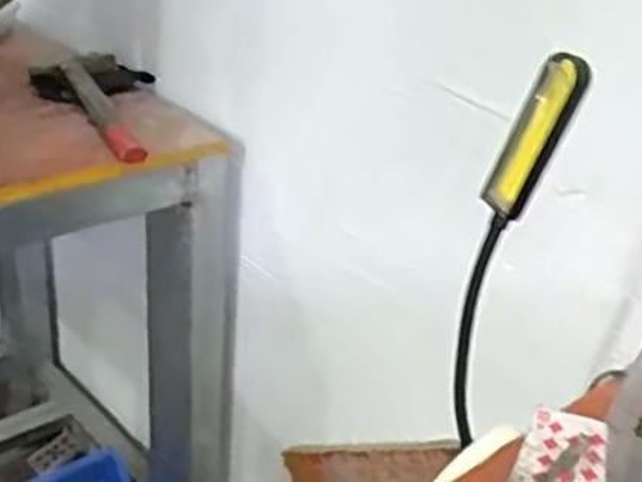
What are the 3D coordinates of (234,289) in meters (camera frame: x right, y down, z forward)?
(-0.103, 0.057, 1.048)

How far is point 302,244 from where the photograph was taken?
1.05m

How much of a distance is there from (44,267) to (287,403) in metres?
0.55

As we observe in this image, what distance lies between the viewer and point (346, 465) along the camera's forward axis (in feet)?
3.13

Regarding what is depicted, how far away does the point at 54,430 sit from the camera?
1.47 meters

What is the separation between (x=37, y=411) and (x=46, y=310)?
6.50 inches

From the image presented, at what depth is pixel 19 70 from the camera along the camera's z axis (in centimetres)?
115.0

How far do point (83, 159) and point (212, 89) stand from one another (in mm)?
199

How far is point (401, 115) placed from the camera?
3.505 ft

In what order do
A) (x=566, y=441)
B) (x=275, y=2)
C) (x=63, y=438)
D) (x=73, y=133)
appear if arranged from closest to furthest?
(x=566, y=441), (x=73, y=133), (x=275, y=2), (x=63, y=438)

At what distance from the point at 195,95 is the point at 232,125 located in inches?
2.15

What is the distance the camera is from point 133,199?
908mm

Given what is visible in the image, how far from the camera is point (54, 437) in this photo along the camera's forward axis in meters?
1.49

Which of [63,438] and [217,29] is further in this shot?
[63,438]

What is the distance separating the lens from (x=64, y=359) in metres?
1.52

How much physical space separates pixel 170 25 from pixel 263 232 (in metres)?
0.26

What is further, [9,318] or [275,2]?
[9,318]

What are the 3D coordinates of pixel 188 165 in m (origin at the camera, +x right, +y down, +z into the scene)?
(-0.139, -0.079, 0.931)

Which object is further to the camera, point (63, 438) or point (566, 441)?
point (63, 438)

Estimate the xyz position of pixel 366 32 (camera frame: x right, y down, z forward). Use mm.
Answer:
(54, -246, 1046)

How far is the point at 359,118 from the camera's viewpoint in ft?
3.48

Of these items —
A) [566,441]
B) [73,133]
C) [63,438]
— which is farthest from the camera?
[63,438]

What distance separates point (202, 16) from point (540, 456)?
678mm
